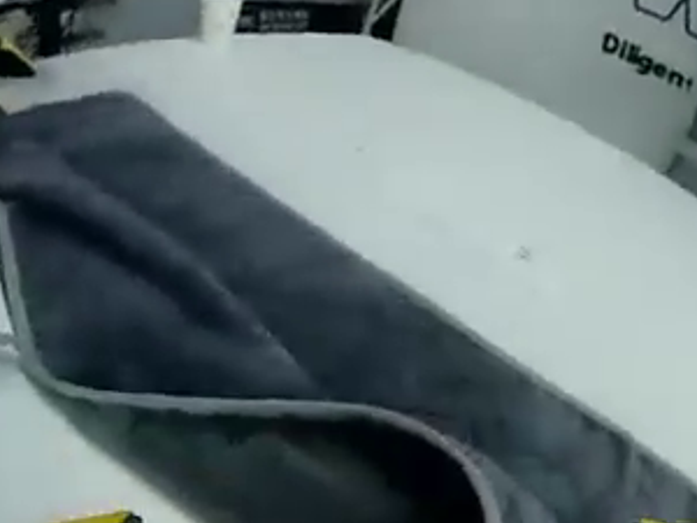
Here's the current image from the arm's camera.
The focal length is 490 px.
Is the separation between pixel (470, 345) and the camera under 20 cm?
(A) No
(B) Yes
A
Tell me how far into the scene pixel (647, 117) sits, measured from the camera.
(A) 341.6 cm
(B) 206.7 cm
B
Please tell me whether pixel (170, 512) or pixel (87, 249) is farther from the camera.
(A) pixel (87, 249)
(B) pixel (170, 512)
A
